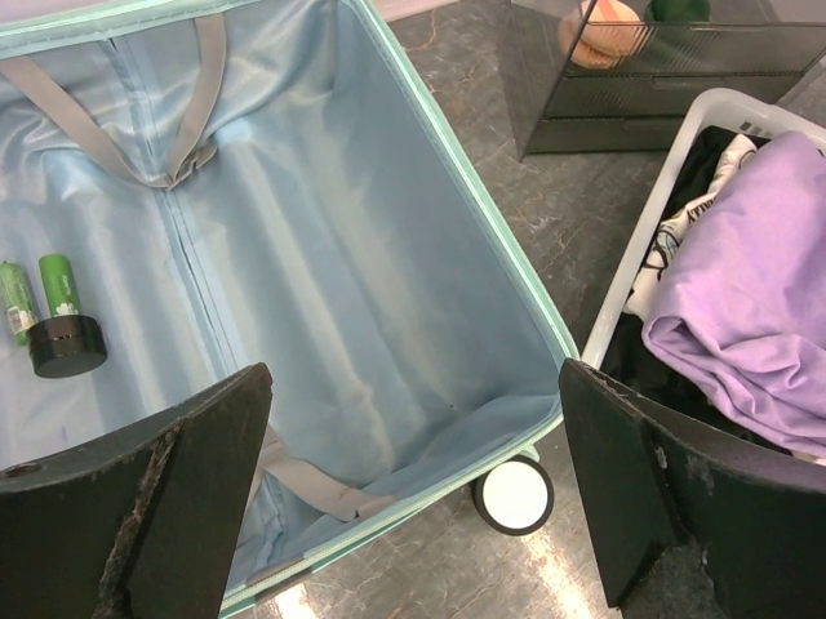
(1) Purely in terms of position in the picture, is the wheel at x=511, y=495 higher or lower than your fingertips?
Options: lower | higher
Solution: lower
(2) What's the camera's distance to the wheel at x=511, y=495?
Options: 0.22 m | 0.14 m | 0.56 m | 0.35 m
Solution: 0.35 m
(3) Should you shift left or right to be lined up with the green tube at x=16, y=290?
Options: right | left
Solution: left
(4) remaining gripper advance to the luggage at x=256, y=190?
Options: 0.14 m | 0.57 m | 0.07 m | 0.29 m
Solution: 0.29 m
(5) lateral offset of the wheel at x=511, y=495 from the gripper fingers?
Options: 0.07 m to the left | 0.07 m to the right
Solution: 0.07 m to the right
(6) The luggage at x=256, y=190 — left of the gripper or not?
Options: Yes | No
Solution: Yes
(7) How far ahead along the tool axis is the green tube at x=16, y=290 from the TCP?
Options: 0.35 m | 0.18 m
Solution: 0.18 m
